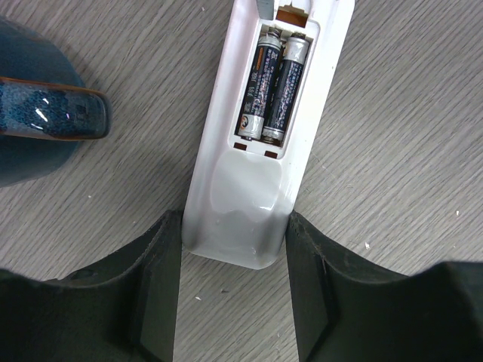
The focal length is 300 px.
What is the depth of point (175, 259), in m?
0.123
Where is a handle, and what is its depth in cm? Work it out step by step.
Pixel: (46, 111)
Opposite edges: (50, 139), (57, 84)
Span in pixels = √((57 − 50)² + (139 − 84)²) = 55 px
Real span ≈ 1.4 cm
Depth = focal length × real span ÷ span in pixels = 300 × 1.4 ÷ 55 = 7.6 cm
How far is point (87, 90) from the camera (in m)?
0.082
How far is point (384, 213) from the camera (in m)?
0.152
